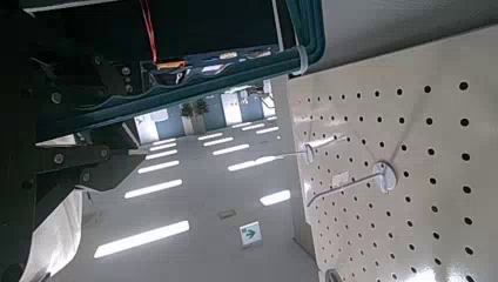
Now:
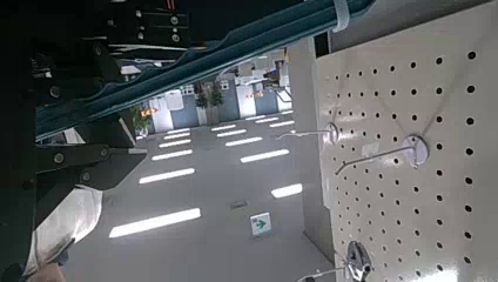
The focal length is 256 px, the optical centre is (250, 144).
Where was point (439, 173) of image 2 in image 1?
[408, 199]
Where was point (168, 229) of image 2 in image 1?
[157, 244]
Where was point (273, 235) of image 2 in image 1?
[263, 244]
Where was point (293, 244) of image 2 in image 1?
[284, 252]
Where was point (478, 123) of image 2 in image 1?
[438, 155]
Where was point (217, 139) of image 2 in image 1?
[204, 148]
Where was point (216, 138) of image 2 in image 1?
[203, 147]
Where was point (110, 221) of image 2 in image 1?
[96, 240]
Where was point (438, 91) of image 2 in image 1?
[401, 120]
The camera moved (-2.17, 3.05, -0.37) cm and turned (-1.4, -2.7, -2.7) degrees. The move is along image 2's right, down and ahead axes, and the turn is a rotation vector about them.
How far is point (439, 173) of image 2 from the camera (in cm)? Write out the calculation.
Match in image 1: (408, 199)
Lens distortion: small
Corrected for the turn = (408, 199) rotated by (1.4, 2.7, 2.7) degrees = (422, 202)
Disparity in y = 202 - 173 = 29 px
Pixels from centre = 202 - 144 = 58 px
Depth = (focal length * move down - pixels from centre * move ahead) / disparity = (256 * 3.05 - 58 * (-0.37)) / 29 = (780.8 - (-21.46)) / 29 = 802.26 / 29 = 27.7 cm
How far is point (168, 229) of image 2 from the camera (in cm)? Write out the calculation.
Match in image 1: (157, 244)
Lens distortion: small
Corrected for the turn = (157, 244) rotated by (1.4, 2.7, 2.7) degrees = (167, 231)
Disparity in y = 231 - 229 = 2 px, too small to triangulate
Depth ~ 318.9 cm
